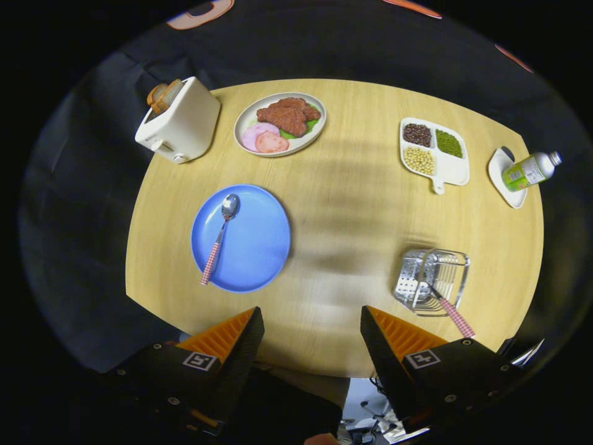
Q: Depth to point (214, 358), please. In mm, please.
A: 66 mm
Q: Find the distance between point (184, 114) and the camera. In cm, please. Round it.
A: 31 cm
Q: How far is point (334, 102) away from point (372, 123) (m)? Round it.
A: 0.12 m
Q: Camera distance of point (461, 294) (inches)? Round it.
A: 7 in
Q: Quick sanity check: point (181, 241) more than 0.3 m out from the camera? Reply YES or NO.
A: YES
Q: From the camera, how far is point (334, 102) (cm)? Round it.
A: 39 cm
